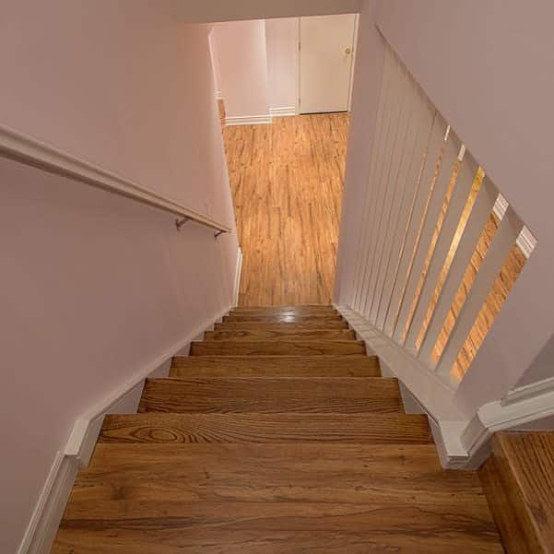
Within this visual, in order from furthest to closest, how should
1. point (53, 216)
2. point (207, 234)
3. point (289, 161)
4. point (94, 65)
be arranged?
point (289, 161)
point (207, 234)
point (94, 65)
point (53, 216)

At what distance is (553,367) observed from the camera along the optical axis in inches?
27.2

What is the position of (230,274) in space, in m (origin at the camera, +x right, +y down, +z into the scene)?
(-0.44, -0.03, 3.56)

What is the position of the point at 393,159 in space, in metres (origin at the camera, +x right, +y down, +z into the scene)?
(0.47, -0.47, 1.50)

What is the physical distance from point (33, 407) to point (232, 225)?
3.13 meters

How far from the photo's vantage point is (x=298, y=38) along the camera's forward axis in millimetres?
5637

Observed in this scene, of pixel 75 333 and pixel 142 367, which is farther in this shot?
pixel 142 367

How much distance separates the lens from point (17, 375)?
839mm

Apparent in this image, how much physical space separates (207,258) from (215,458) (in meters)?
1.71

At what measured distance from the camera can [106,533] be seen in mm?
887

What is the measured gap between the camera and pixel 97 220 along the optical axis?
1145 millimetres

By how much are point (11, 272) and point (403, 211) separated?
1.27m

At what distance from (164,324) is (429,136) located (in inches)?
52.7

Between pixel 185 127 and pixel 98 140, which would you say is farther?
pixel 185 127

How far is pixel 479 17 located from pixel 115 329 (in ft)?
4.18

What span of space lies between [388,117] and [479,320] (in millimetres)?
1888

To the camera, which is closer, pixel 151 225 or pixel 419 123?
pixel 419 123

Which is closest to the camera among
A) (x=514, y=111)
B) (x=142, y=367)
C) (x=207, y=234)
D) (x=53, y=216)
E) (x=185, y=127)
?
(x=514, y=111)

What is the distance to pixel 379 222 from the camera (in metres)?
1.79

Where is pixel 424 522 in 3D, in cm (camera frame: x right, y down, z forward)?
(34, 57, 87)

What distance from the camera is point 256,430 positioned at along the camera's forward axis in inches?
44.6

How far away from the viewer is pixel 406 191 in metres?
1.39

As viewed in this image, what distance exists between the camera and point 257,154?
228 inches
